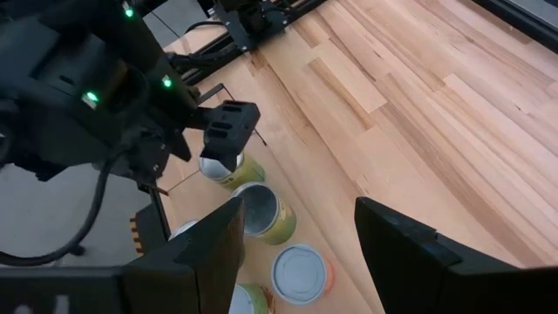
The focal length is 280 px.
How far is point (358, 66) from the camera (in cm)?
56.1
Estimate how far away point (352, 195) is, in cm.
46.3
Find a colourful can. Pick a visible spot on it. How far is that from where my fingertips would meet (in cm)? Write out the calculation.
Where the fingertips would meet: at (304, 206), depth ≈ 10.9 cm
Colourful can: at (302, 275), depth ≈ 32.1 cm
Forward = object depth − fingertip depth = 32.1 − 10.9 = 21.2 cm
Right of the fingertips ≈ 1.9 cm
Down from the fingertips ≈ 11.4 cm
Straight-line distance = √(forward² + right² + down²) = √(21.2² + 1.9² + 11.4²) = 24.1 cm
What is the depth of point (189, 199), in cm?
50.1
